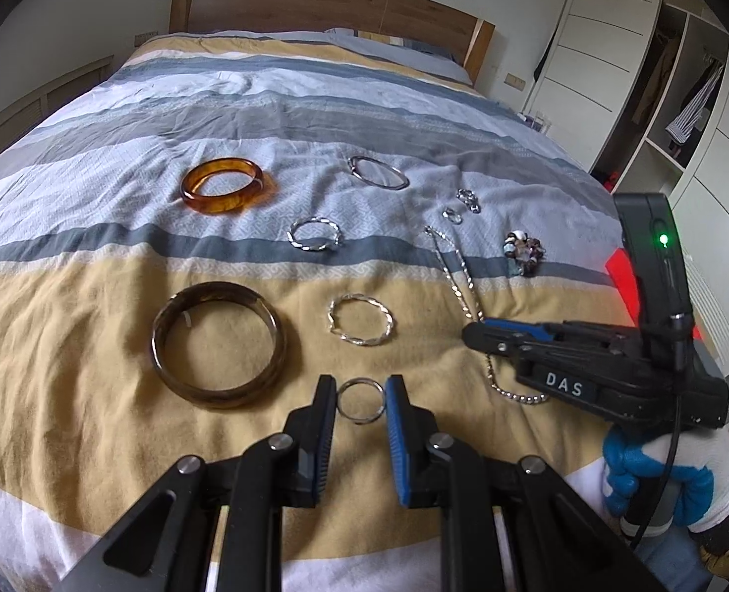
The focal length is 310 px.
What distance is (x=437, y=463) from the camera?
0.232 ft

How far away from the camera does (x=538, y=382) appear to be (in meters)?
0.12

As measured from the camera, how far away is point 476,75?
56.77 inches

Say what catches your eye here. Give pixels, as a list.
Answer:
- long silver chain (452, 267)
- thin silver hoop (379, 172)
- dark brown bangle (218, 337)
- amber bangle (223, 185)
- twisted silver bracelet (361, 319)
- small silver ring (360, 400)

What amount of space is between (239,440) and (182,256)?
0.421 ft

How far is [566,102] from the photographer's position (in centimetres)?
130.1

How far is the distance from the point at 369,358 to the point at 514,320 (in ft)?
0.42

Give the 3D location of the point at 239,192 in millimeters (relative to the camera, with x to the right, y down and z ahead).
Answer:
(-101, -84, 223)

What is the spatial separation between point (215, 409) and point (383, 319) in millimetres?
109

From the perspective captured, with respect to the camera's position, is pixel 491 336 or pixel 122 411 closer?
pixel 122 411

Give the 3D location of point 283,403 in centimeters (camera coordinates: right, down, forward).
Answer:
(-3.9, 5.1, 13.6)

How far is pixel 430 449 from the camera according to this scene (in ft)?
0.24

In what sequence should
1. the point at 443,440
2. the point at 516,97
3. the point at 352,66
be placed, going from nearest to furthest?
1. the point at 443,440
2. the point at 352,66
3. the point at 516,97

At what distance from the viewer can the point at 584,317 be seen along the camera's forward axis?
0.807 feet

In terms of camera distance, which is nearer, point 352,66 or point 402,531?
point 402,531

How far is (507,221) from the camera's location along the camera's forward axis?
32.2 cm

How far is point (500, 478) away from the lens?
62 millimetres

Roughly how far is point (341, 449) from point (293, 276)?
0.367 feet
